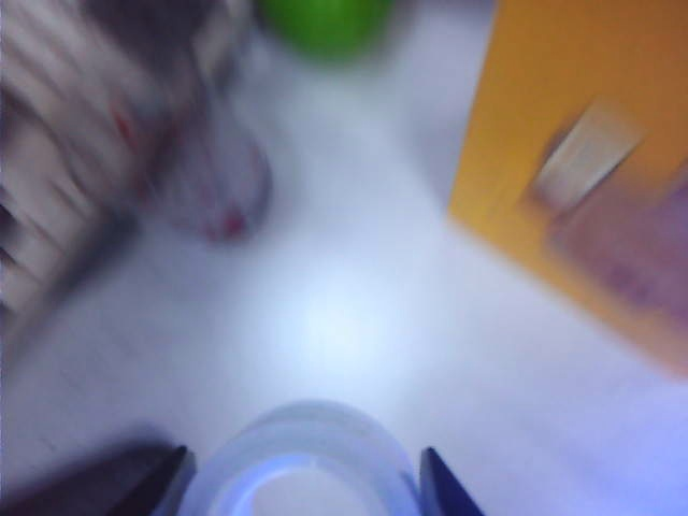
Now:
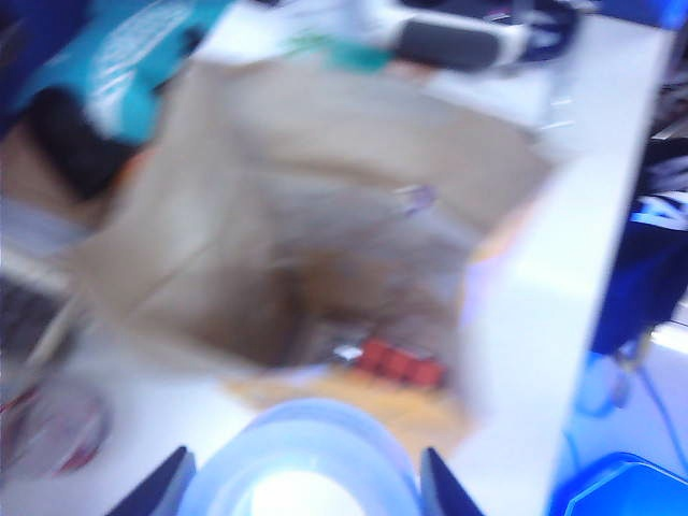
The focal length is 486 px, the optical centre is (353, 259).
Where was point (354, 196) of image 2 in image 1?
out of view
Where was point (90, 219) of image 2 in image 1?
out of view
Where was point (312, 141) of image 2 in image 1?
out of view
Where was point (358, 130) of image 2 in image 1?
out of view
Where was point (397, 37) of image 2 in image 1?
out of view
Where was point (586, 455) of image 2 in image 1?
out of view
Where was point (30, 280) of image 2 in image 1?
out of view
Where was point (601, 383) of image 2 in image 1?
out of view
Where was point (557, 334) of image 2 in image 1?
out of view
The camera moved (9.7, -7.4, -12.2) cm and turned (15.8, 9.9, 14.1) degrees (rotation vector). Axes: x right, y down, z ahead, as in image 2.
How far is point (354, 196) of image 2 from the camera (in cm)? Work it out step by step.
Same point in image 1: out of view, so can't triangulate
Estimated depth: about 25.2 cm
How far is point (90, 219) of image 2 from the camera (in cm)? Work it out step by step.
Same point in image 1: out of view, so can't triangulate
Estimated depth: about 46.3 cm
